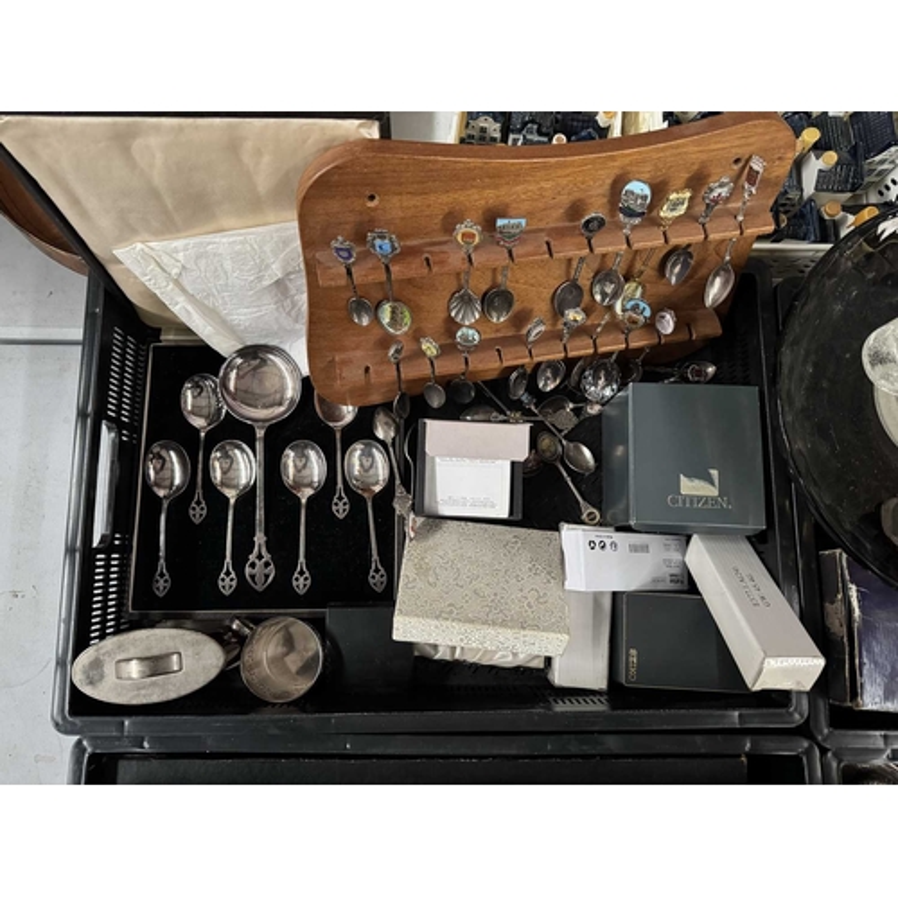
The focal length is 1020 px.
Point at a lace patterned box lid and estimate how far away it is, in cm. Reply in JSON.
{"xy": [484, 588], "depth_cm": 78.0}
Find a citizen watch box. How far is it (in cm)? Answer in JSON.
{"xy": [685, 458], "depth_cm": 77.8}
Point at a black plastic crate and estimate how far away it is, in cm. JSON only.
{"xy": [431, 681], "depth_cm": 84.0}
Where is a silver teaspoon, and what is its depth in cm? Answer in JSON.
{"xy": [232, 489], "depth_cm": 88.6}
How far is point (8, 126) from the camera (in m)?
0.659
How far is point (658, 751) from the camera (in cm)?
74.0
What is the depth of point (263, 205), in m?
0.729
